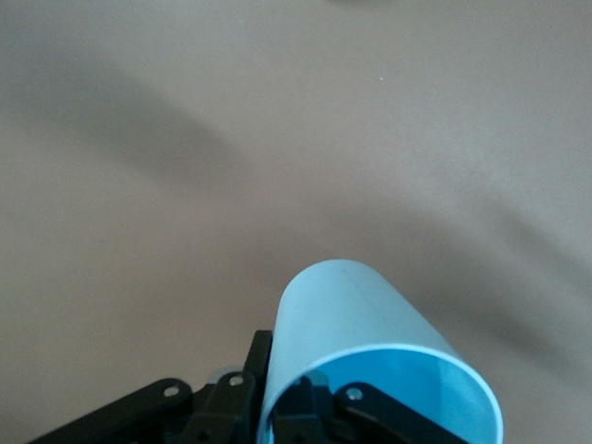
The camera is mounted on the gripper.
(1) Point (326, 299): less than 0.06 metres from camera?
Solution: no
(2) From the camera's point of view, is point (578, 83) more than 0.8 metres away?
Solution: no
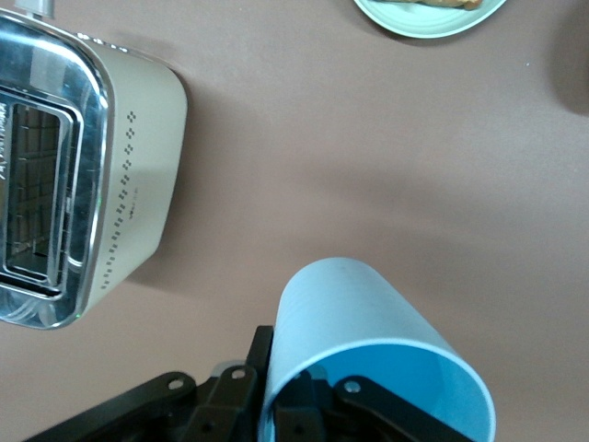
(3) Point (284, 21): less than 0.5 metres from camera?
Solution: yes
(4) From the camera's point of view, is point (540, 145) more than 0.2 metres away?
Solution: yes
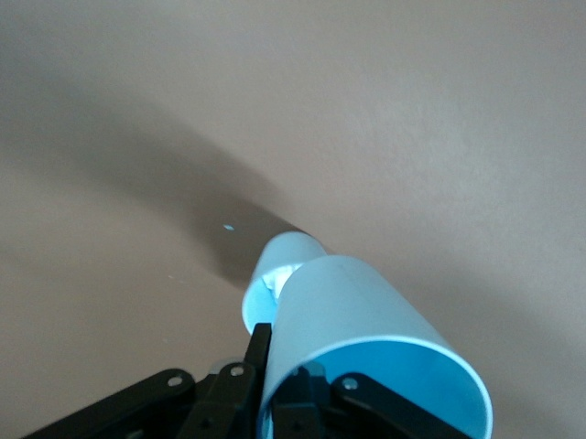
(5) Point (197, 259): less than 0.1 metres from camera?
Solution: no
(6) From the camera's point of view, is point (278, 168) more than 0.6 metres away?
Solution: no
